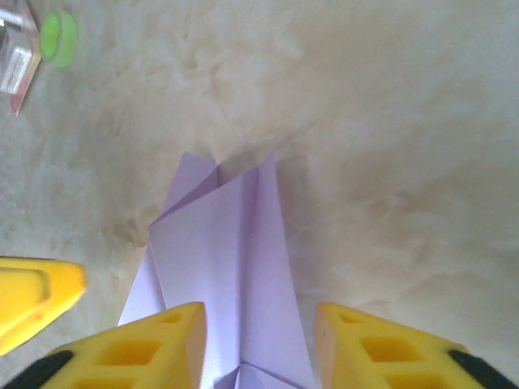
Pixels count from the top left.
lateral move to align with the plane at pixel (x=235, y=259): left by 12 millimetres
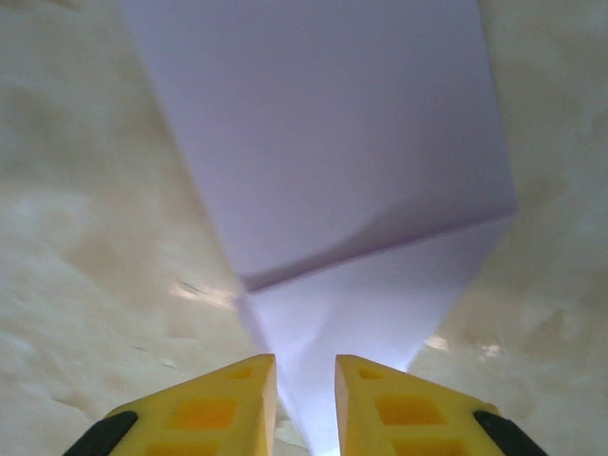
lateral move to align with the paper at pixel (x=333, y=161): right by 10 millimetres
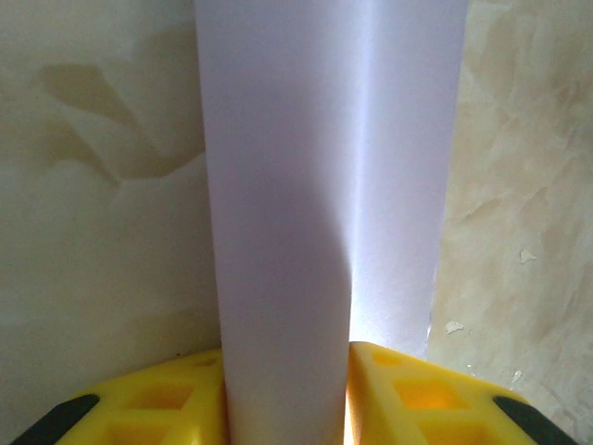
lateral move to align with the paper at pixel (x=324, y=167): right by 5 millimetres
